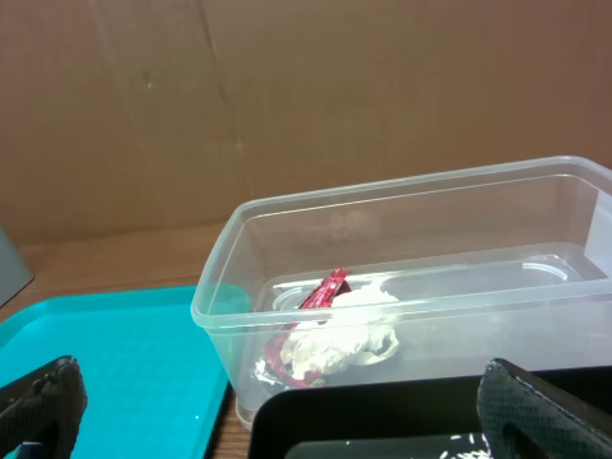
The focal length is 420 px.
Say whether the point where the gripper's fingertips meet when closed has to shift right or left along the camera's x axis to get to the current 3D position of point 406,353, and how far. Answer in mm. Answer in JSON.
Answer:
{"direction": "right", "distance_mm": 68}

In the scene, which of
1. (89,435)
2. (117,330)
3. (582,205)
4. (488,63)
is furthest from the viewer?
(488,63)

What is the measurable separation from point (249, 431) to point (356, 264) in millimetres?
204

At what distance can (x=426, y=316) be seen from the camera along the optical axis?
0.239m

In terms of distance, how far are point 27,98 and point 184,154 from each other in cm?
24.8

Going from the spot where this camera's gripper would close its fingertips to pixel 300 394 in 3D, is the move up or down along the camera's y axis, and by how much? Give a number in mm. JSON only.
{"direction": "down", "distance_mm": 73}

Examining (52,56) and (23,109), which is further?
(23,109)

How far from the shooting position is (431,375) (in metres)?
0.271

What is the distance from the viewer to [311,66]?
54.4 cm

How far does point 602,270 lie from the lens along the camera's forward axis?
0.353m

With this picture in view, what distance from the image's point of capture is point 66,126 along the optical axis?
602mm

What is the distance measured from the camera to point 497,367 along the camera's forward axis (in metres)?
0.091

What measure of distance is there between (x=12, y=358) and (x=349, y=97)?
507 millimetres

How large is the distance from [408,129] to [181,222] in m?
0.377

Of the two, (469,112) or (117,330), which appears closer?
(117,330)

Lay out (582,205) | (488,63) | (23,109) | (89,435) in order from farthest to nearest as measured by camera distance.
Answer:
(23,109) > (488,63) > (582,205) > (89,435)

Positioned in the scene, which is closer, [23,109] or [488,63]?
[488,63]

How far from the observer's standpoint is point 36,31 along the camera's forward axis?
539 millimetres

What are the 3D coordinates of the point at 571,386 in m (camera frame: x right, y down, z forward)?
(0.161, 0.095, 0.260)

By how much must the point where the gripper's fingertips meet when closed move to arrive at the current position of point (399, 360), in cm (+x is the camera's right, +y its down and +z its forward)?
(6.5, 4.7, 16.8)

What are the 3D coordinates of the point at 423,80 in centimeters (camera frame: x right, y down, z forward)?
(15.2, -19.3, 54.6)

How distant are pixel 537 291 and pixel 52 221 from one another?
0.723 metres

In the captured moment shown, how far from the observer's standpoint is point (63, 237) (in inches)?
27.50

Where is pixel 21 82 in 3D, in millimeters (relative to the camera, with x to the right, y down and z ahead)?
(-417, -216, 574)

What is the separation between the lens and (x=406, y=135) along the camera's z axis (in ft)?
1.904

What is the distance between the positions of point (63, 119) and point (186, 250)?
0.277 m

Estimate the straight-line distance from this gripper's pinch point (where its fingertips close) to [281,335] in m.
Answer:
0.165
